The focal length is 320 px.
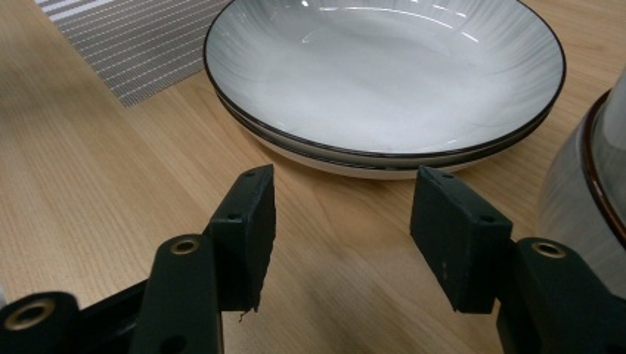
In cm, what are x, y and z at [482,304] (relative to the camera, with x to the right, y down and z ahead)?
(3.9, 3.0, 7.4)

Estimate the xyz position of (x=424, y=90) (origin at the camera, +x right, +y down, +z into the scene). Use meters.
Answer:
(0.064, -0.049, 0.184)

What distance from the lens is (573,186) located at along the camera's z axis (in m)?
0.083

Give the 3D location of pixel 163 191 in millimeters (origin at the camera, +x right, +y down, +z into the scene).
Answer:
(-74, 7, 158)

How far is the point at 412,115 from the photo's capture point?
0.172m

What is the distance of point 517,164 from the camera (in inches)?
6.34

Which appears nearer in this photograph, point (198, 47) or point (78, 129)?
point (78, 129)

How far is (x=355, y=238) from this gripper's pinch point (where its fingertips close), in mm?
35

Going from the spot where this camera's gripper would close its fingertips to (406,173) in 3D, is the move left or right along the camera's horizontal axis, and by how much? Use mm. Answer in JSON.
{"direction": "right", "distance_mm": 28}

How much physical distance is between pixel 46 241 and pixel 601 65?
1.090ft

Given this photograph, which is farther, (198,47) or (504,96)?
(198,47)

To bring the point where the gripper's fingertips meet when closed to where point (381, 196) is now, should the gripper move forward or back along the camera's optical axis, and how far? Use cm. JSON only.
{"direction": "forward", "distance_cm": 3.9}

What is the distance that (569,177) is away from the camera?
8.6 centimetres

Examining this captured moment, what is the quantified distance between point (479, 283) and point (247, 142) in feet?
0.441

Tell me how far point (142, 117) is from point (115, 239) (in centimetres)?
8.1

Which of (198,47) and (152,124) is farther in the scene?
(198,47)

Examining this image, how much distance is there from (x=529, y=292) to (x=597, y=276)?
2.3 centimetres

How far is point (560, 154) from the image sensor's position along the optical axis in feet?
0.326

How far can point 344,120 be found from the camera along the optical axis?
6.76 inches

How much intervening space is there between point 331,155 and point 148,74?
0.540ft

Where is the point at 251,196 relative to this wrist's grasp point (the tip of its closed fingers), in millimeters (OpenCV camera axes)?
(-24, -1, -32)

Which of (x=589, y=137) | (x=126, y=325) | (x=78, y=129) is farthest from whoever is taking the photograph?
(x=78, y=129)

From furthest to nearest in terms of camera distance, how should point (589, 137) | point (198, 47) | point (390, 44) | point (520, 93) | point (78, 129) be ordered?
point (198, 47), point (390, 44), point (78, 129), point (520, 93), point (589, 137)

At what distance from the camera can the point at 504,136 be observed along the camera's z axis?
4.66 inches

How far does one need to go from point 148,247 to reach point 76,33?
21.9 centimetres

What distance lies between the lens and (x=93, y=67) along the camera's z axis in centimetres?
22.5

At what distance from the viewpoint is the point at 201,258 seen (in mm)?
63
